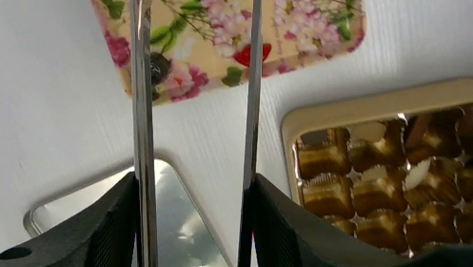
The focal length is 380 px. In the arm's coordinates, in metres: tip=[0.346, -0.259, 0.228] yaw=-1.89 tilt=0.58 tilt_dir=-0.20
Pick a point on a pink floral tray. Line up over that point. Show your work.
Pink floral tray: pixel (203, 6)
Going straight down, the gripper lands at: (212, 94)
Offset right in the image ≈ -0.009 m
Offset up in the image ≈ 0.074 m
Image right, in the arm's axes = (cos(yaw), sin(yaw)) = (cos(-1.89), sin(-1.89)) = (-0.314, -0.949)
Image up, in the arm's axes = (-sin(yaw), cos(yaw)) = (0.949, -0.314)
Move = offset right · image right + offset up · image up = -0.009 · (-0.314, -0.949) + 0.074 · (0.949, -0.314) = (0.073, -0.015) m
Goal = tip + move = (0.346, -0.259) + (0.073, -0.015) = (0.419, -0.274) m
Distance to move = √(0.073² + (-0.015)²) = 0.075 m
Already lined up (within 0.02 m)? 0.075 ≥ 0.02, so no
